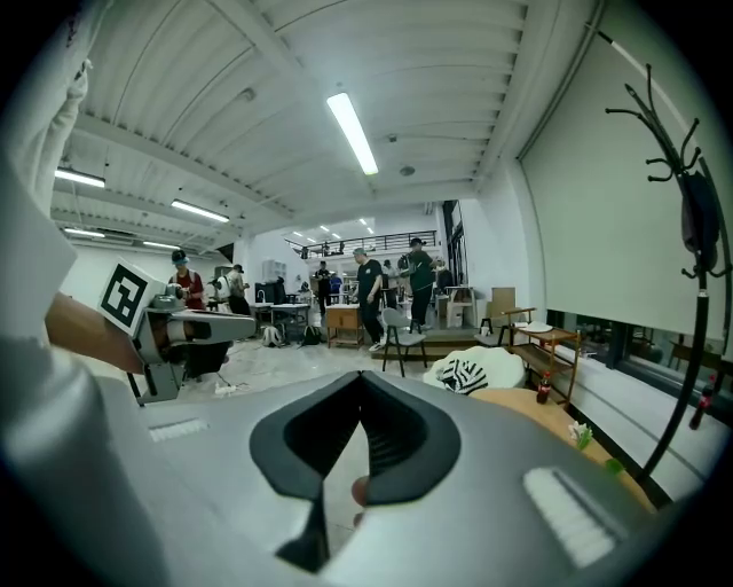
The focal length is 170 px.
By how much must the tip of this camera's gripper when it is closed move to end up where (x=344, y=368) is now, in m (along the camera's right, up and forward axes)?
(-0.201, -1.093, 2.029)

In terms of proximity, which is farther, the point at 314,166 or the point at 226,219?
the point at 226,219

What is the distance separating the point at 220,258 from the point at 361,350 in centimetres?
524.5

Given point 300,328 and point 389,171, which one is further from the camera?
point 300,328

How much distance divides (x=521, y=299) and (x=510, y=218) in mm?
999

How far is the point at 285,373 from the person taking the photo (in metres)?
1.97

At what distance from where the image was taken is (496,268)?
223.4cm

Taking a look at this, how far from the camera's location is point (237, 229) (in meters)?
4.12

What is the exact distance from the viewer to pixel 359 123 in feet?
4.02

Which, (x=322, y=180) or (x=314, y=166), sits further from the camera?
(x=322, y=180)

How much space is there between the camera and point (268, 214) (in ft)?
11.59

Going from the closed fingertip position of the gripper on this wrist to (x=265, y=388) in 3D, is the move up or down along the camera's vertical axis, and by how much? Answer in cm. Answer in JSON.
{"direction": "down", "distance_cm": 110.6}

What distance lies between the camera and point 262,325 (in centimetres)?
374.5

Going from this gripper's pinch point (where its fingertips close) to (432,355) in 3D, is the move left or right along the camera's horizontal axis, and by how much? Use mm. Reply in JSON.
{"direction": "right", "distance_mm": 995}

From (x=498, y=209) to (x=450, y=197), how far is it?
36.66 inches

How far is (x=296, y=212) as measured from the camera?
138.12 inches

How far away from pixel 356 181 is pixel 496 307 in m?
2.96

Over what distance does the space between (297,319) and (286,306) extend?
0.35 m

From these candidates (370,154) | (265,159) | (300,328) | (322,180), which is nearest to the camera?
(370,154)

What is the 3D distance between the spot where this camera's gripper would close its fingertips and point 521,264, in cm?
237.0

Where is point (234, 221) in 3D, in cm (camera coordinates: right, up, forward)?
(-311.0, 146.5, 364.7)

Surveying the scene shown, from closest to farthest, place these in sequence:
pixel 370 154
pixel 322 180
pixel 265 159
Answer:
pixel 370 154 → pixel 265 159 → pixel 322 180

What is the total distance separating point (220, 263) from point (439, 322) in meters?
6.39

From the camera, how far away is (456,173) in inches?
92.98

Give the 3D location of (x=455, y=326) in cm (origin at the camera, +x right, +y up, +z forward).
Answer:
(175.5, -83.0, 292.4)

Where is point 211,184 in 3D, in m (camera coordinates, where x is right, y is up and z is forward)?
(-2.466, 1.611, 2.133)

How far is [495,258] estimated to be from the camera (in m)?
2.25
